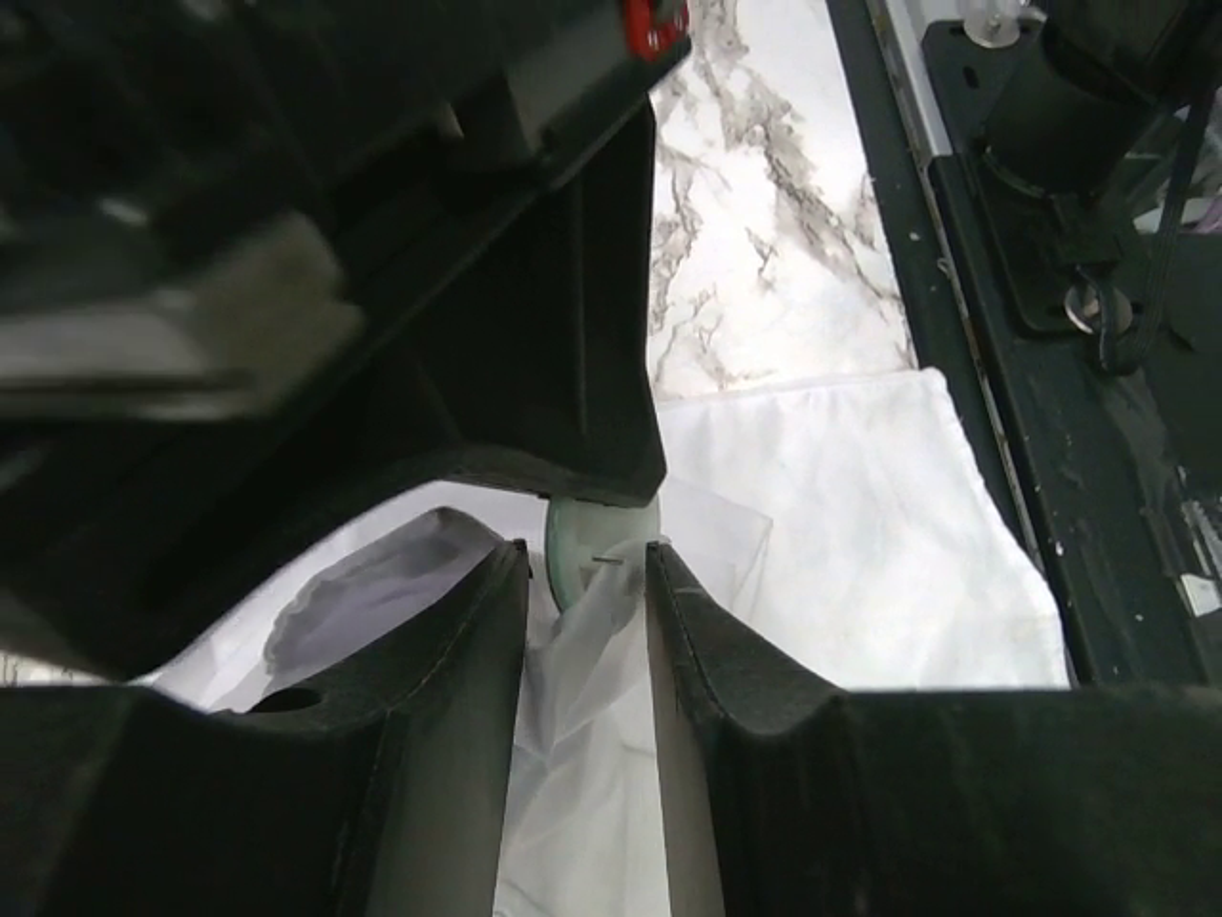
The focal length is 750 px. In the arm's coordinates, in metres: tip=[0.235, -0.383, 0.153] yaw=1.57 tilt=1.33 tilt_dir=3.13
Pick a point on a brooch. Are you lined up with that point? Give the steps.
Brooch: at (573, 545)
Going straight down, the gripper lands at: (584, 561)
Gap right in the picture ≈ -0.002 m
Gap up in the picture ≈ -0.001 m
Picture right, in the arm's axes = (cos(yaw), sin(yaw)) = (cos(1.57), sin(1.57)) = (0.001, 1.000)
Picture up, in the arm's axes = (-sin(yaw), cos(yaw)) = (-1.000, 0.001)
Move = gap right × picture right + gap up × picture up = -0.002 × (0.001, 1.000) + (-0.001) × (-1.000, 0.001) = (0.001, -0.002) m
New position = tip + move = (0.235, -0.383) + (0.001, -0.002) = (0.236, -0.385) m
Length of the move = √(0.001² + (-0.002)²) = 0.002 m
Lined up (within 0.02 m)? 0.002 < 0.02, so yes
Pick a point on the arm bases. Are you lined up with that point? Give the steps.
Arm bases: at (1089, 172)
Going straight down, the gripper lands at: (584, 561)
Gap right in the picture ≈ 0.222 m
Gap up in the picture ≈ 0.216 m
Picture right, in the arm's axes = (cos(yaw), sin(yaw)) = (cos(1.57), sin(1.57)) = (0.001, 1.000)
Picture up, in the arm's axes = (-sin(yaw), cos(yaw)) = (-1.000, 0.001)
Move = gap right × picture right + gap up × picture up = 0.222 × (0.001, 1.000) + 0.216 × (-1.000, 0.001) = (-0.216, 0.222) m
New position = tip + move = (0.235, -0.383) + (-0.216, 0.222) = (0.019, -0.161) m
Length of the move = √((-0.216)² + 0.222²) = 0.310 m
Lined up (within 0.02 m)? 0.310 ≥ 0.02, so no
